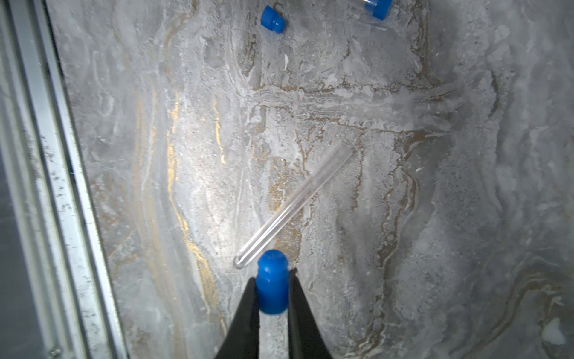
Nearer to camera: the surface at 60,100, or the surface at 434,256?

The surface at 434,256.

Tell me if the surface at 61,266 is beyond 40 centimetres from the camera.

No.

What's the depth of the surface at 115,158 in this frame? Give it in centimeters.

Around 21.2 centimetres.

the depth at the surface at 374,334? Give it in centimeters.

Around 18.8 centimetres.

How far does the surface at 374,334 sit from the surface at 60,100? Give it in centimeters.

Around 39.3 centimetres.

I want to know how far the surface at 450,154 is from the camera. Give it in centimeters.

Around 18.5 centimetres.

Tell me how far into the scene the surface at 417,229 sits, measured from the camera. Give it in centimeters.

Around 18.6 centimetres.

